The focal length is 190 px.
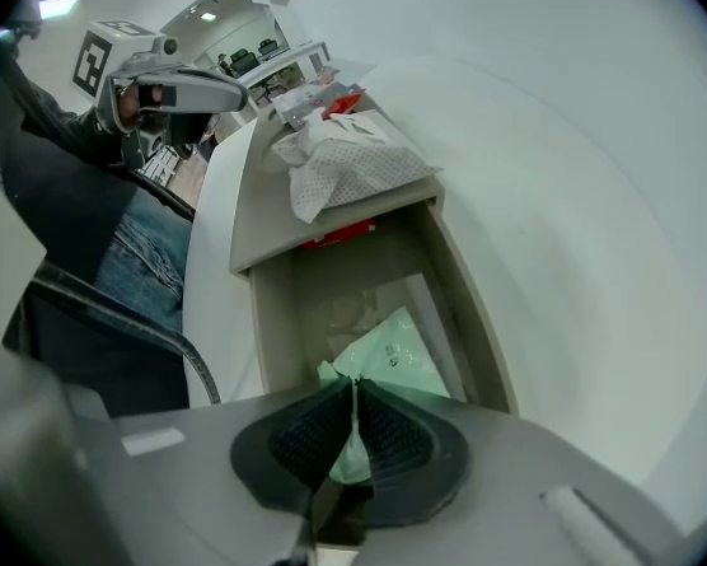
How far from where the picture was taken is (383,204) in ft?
0.254

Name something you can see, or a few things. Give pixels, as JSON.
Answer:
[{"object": "green packet", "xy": [391, 358]}]

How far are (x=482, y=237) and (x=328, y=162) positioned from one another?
122mm

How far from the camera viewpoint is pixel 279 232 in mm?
95

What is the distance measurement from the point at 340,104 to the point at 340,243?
4.17 inches

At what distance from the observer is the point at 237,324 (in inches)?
6.71

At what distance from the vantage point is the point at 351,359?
0.117m

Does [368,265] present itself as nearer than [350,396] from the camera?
No

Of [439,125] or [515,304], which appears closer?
[515,304]

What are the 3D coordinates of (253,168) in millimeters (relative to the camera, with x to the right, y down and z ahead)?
(-81, -92, 133)

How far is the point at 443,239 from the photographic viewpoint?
8.5cm

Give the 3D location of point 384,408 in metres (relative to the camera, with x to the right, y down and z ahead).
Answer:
(0.014, 0.059, 0.080)

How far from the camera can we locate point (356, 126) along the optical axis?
8.1 cm

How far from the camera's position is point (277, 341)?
104 millimetres

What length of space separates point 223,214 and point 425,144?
0.279m

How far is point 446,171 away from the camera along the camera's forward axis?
0.153 m

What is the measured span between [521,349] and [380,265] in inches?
4.39
